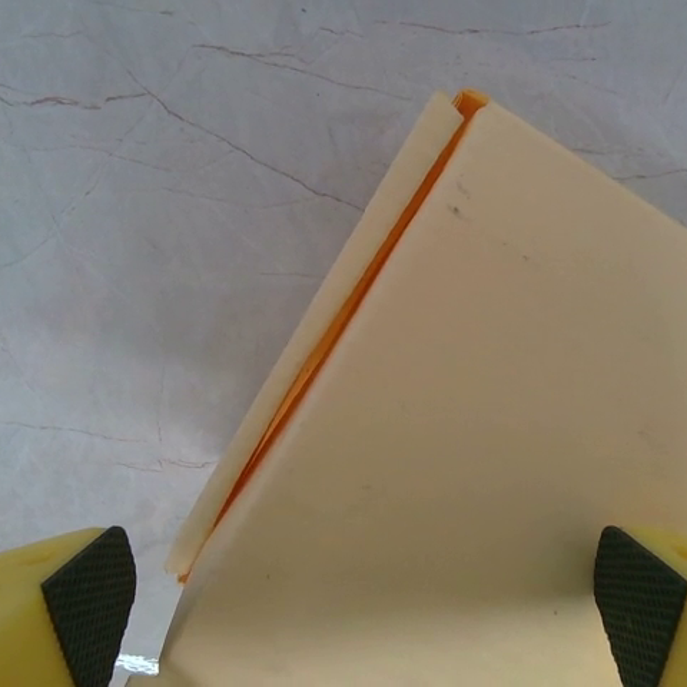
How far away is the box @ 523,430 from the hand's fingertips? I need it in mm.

34

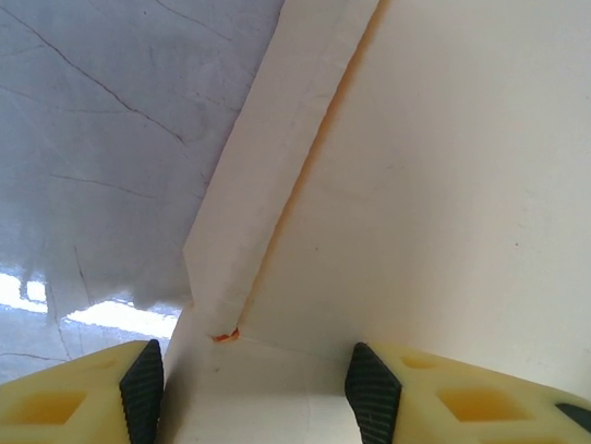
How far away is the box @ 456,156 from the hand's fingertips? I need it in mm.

61

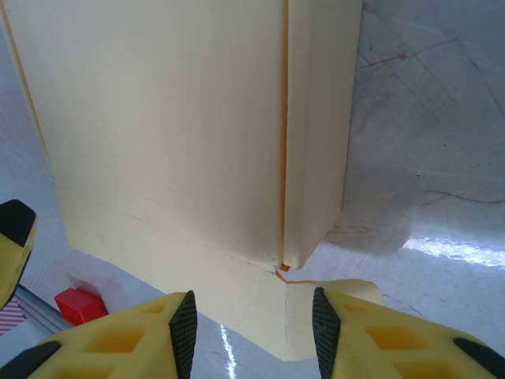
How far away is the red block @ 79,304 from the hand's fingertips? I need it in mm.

295

